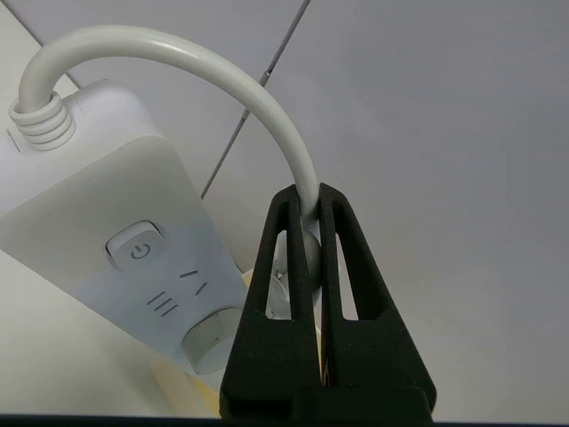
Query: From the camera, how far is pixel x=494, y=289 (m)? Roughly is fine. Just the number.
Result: 0.23
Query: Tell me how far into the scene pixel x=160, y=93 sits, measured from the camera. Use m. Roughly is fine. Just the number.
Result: 0.34
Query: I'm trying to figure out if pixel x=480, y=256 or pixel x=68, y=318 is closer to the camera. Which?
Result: pixel x=480, y=256
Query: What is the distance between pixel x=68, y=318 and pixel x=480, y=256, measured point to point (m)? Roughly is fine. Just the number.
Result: 0.33
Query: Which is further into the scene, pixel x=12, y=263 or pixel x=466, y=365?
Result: pixel x=12, y=263
